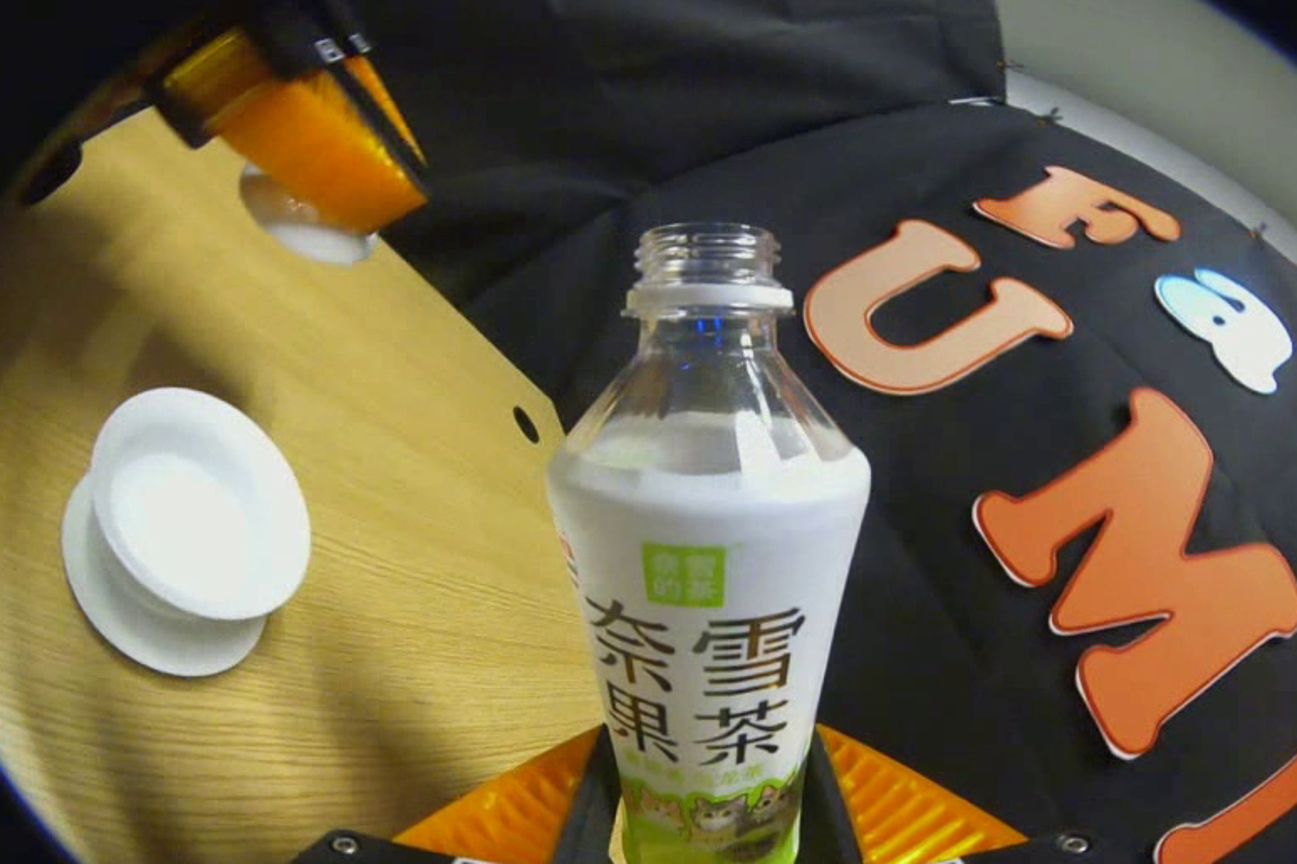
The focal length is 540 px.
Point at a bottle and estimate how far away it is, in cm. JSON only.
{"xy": [712, 475], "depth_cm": 7.6}
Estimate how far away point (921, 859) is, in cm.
7.3
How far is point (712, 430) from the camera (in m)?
0.080
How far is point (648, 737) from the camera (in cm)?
9.7
